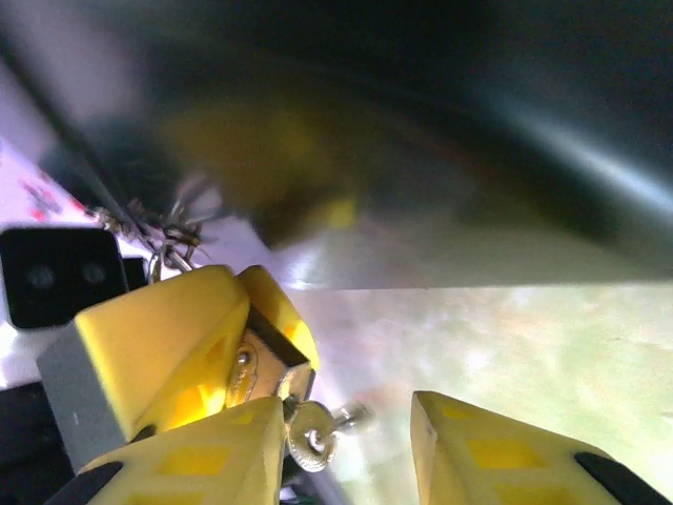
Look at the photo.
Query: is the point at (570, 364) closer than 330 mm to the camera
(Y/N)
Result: Y.
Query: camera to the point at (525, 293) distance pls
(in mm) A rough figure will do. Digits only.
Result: 152
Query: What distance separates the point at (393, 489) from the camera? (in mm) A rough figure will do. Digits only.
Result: 277
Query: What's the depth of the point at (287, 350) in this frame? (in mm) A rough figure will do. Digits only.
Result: 97
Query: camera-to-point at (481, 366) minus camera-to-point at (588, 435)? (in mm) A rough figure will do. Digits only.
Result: 48
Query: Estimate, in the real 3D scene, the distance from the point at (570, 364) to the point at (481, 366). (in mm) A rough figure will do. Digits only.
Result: 48
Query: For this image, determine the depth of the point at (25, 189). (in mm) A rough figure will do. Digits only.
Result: 622
